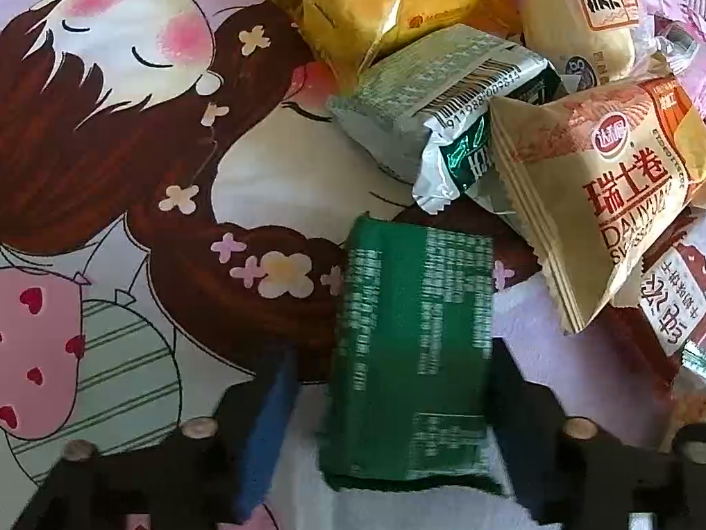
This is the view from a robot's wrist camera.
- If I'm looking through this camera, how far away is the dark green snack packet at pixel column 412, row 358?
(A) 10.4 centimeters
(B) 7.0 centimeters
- A
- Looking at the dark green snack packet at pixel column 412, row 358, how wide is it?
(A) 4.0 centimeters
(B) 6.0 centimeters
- A
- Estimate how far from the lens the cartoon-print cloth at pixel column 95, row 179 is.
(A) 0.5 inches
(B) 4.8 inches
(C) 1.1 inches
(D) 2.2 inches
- B
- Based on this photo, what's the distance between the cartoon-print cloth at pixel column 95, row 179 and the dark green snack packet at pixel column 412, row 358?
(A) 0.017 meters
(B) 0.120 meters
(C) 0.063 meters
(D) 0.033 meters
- B
